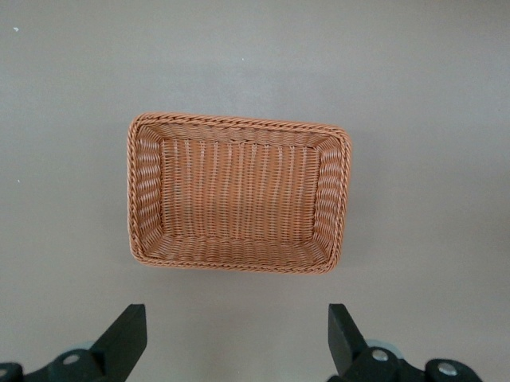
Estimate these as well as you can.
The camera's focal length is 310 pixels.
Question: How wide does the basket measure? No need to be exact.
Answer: ~239 mm

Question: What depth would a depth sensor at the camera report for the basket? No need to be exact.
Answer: ~541 mm

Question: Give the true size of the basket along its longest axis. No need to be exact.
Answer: ~339 mm

